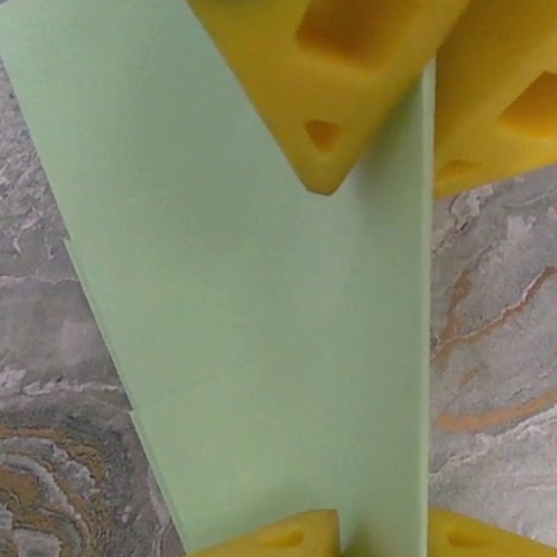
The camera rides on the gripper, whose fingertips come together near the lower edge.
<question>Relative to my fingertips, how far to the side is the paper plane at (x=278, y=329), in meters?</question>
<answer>left by 0.017 m</answer>
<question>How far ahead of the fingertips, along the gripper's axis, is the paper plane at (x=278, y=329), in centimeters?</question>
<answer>2.9 cm</answer>
